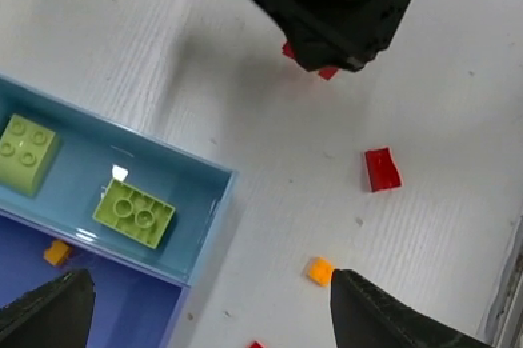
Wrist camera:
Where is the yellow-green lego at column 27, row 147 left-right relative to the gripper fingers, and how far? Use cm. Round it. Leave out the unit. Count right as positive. -13
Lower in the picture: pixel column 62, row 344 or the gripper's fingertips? pixel column 62, row 344
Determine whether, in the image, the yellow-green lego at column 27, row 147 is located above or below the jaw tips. above
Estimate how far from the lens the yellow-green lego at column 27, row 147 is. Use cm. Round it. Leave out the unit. 35
